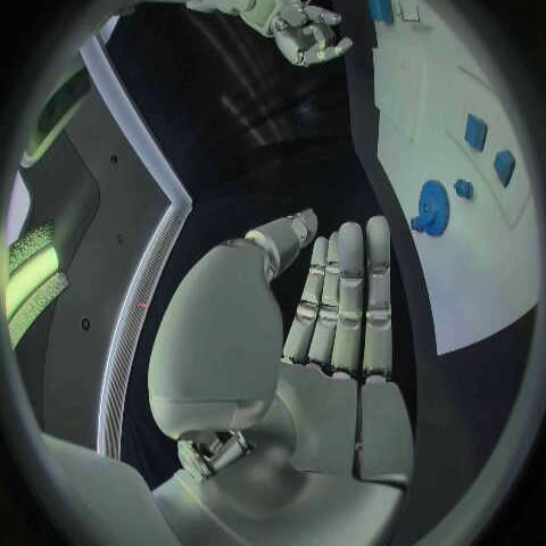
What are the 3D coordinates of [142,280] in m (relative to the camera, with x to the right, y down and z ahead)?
(-1.262, 0.061, 1.144)

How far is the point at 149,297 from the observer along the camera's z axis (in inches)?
46.81

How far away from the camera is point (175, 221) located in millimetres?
1413

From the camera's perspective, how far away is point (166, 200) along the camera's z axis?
1.351m

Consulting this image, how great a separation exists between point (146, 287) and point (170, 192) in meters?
0.846

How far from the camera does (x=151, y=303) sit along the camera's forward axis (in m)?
1.190

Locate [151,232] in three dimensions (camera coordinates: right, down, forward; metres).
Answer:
(-1.242, -0.324, 1.237)

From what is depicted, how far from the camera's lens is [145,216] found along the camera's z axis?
46.21 inches

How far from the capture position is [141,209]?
113.9 centimetres

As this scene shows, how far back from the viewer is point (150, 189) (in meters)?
1.201

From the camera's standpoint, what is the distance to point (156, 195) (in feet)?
4.124

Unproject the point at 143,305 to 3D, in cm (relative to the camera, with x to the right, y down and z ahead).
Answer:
(-125.2, 25.3, 113.7)

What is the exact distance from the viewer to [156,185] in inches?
49.14
